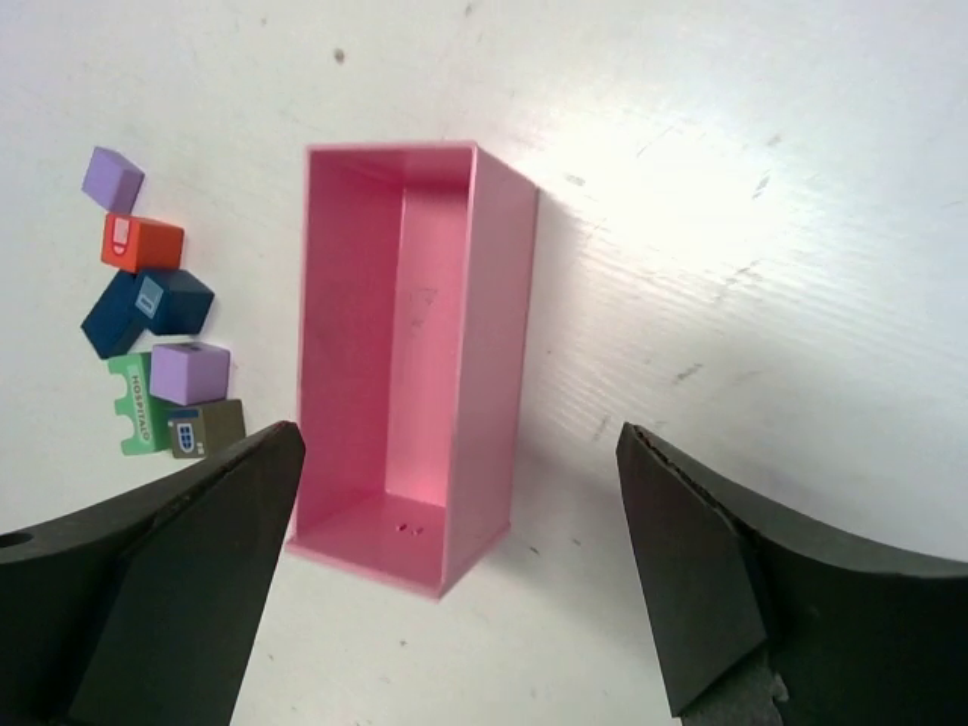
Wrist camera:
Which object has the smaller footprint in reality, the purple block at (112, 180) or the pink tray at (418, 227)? the purple block
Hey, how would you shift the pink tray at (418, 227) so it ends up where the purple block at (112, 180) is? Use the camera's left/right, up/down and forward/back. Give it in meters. 0.193 meters left, 0.045 meters up and 0.066 meters forward
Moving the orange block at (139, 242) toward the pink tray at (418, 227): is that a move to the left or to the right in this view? right
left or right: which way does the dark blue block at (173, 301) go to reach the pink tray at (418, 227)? right
